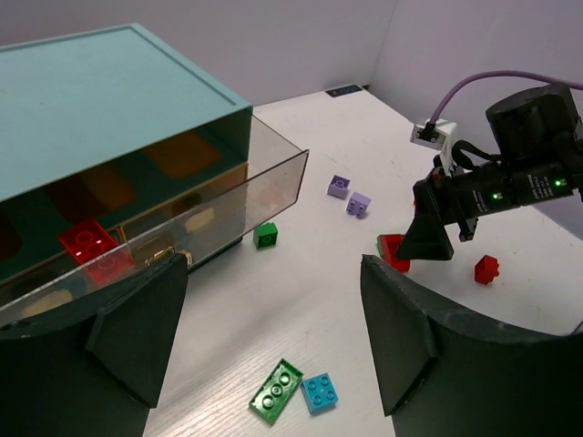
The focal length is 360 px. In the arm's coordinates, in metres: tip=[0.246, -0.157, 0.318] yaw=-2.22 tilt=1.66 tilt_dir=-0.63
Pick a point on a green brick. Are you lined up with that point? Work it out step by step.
Green brick: at (271, 398)
Going straight down, the gripper lands: below the image
Gap right in the image ≈ 0.033 m
Gap up in the image ≈ 0.043 m
Image right, in the arm's axes = (cos(yaw), sin(yaw)) = (cos(-2.22), sin(-2.22)) = (-0.605, -0.797)
Image up, in the arm's axes = (-sin(yaw), cos(yaw)) = (0.797, -0.605)
Move = gap right × image right + gap up × image up = 0.033 × (-0.605, -0.797) + 0.043 × (0.797, -0.605) = (0.014, -0.052) m
Target = tip + move = (0.246, -0.157) + (0.014, -0.052) = (0.260, -0.209) m
Distance to move = √(0.014² + (-0.052)²) = 0.054 m
Lined up (within 0.02 m)? 0.054 ≥ 0.02, so no
